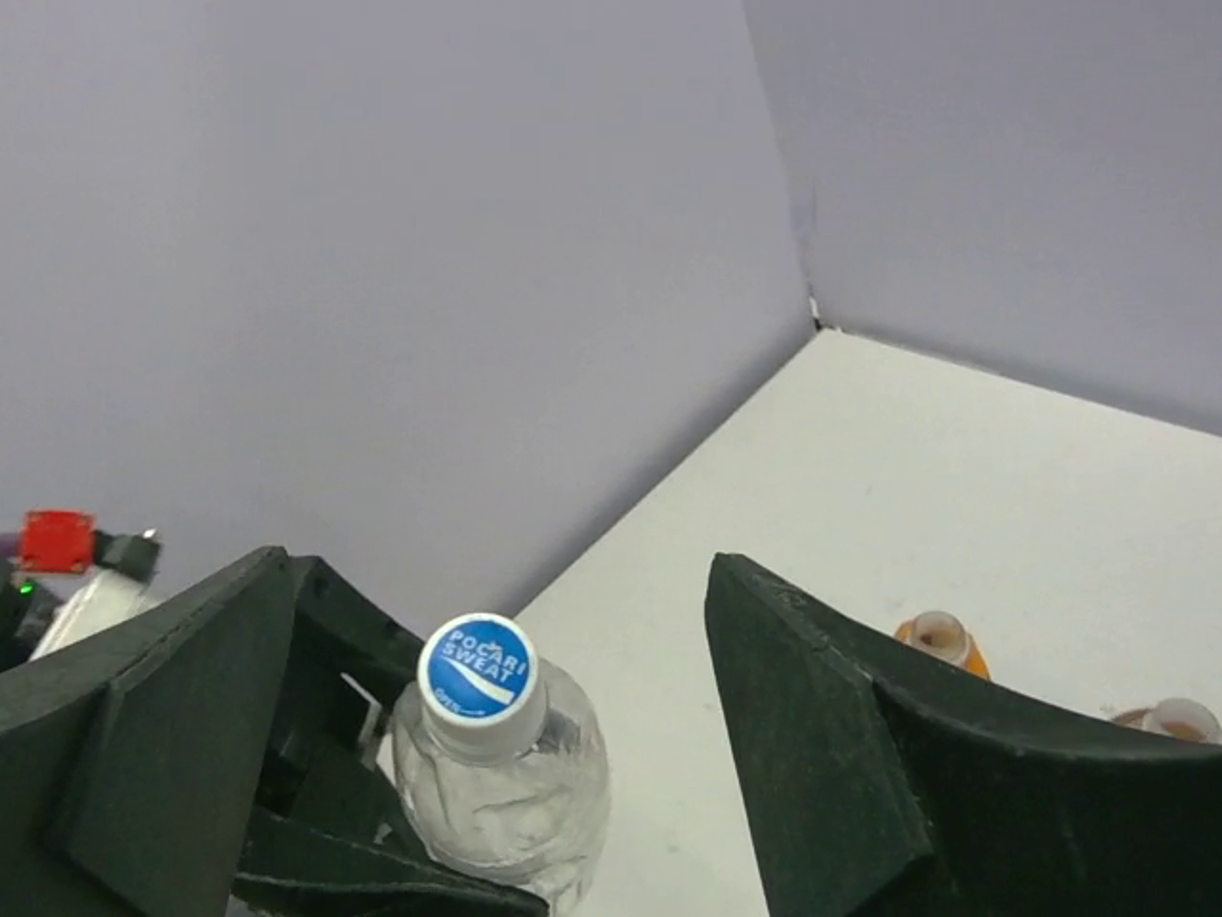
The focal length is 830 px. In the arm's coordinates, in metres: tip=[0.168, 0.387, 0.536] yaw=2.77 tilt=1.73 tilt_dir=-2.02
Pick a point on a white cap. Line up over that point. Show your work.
White cap: at (482, 692)
Spot straight below the gripper: below the picture
Offset right in the picture: about -0.026 m
Offset up in the picture: about 0.011 m
Picture right, in the arm's axes = (cos(yaw), sin(yaw)) = (cos(2.77), sin(2.77)) = (-0.932, 0.363)
Picture up, in the arm's axes = (-sin(yaw), cos(yaw)) = (-0.363, -0.932)
Move = offset right * picture right + offset up * picture up = -0.026 * (-0.932, 0.363) + 0.011 * (-0.363, -0.932) = (0.020, -0.020) m
Goal = tip + move = (0.168, 0.387) + (0.020, -0.020) = (0.188, 0.367) m
Length of the move = sqrt(0.020^2 + (-0.020)^2) = 0.028 m
Lined up already (within 0.02 m)? 0.028 >= 0.02, so no
